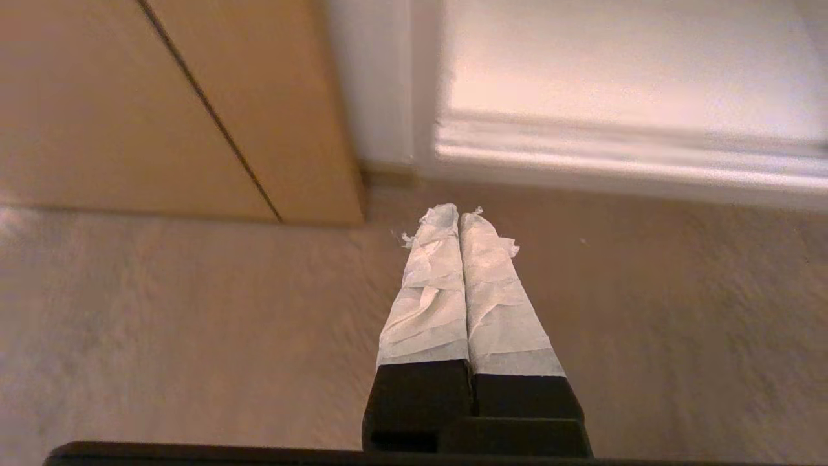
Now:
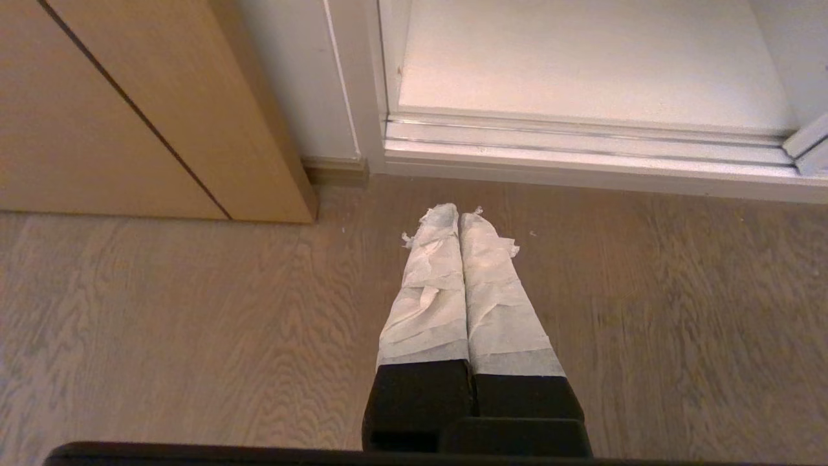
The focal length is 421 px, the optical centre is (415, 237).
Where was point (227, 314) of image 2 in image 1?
[279, 316]
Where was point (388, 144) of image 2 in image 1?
[439, 147]
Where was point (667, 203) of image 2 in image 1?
[718, 213]
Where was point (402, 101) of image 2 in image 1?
[453, 105]
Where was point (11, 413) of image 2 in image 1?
[68, 409]
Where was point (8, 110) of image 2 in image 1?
[85, 110]
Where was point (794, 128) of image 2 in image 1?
out of view
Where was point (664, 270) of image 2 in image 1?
[716, 280]
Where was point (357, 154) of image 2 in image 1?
[410, 157]
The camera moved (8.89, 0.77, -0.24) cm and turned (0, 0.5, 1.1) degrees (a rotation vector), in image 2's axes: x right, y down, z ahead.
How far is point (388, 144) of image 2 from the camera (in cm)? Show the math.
Match in image 1: (439, 147)
Lens distortion: small
Without the rotation = (439, 147) rotated by (0, -0.5, -1.1) degrees = (434, 147)
Parallax in x = 434 - 388 = 46 px
Pixels from centre = 434 - 415 = 19 px
Depth = (focal length * move right - pixels from centre * move ahead) / parallax = (421 * 8.89 - 19 * (-0.24)) / 46 = (3742.69 - (-4.56)) / 46 = 3747.25 / 46 = 81.5 cm
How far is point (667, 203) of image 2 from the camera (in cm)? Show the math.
Match in image 1: (718, 213)
Lens distortion: small
Without the rotation = (718, 213) rotated by (0, -0.5, -1.1) degrees = (712, 207)
Parallax in x = 712 - 667 = 45 px
Pixels from centre = 712 - 415 = 297 px
Depth = (focal length * move right - pixels from centre * move ahead) / parallax = (421 * 8.89 - 297 * (-0.24)) / 45 = (3742.69 - (-71.28)) / 45 = 3813.97 / 45 = 84.8 cm
